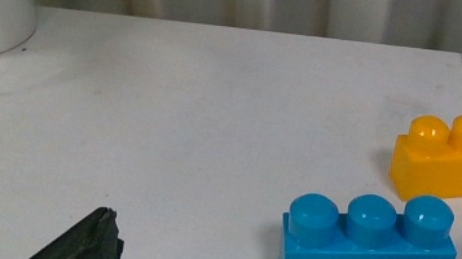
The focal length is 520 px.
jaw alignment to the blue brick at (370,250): right: 4 cm, down: 13 cm
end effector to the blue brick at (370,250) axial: 13 cm
